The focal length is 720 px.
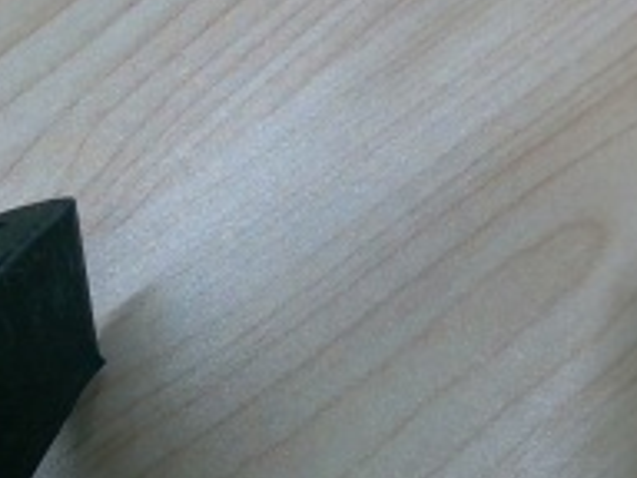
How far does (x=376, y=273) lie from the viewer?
0.105 meters

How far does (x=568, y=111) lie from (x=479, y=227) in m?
0.026

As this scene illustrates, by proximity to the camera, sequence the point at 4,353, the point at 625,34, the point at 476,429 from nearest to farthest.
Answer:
the point at 4,353
the point at 476,429
the point at 625,34

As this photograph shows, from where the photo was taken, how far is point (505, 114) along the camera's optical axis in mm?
115

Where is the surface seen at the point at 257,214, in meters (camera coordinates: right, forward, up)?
(-0.009, 0.109, 0.004)

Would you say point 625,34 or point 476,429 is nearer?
point 476,429

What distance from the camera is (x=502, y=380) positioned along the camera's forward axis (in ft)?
0.319

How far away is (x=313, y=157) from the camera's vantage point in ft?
0.370

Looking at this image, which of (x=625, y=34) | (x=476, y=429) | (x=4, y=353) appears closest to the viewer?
(x=4, y=353)

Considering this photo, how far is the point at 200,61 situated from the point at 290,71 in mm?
15

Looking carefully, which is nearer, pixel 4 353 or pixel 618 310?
pixel 4 353

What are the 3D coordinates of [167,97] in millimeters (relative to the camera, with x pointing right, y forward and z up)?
(-24, 118, 23)

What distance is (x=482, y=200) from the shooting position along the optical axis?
109 mm

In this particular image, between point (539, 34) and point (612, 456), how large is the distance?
69 mm

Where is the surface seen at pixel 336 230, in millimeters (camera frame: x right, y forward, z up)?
(3, 108, 1)

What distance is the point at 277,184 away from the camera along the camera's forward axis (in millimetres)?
111

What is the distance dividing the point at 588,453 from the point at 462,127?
0.052 meters

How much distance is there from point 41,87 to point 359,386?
0.071 meters

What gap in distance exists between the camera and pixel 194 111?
117 mm

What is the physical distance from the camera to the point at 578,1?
0.406 ft

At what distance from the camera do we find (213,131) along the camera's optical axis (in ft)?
0.379

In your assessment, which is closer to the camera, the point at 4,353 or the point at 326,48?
the point at 4,353
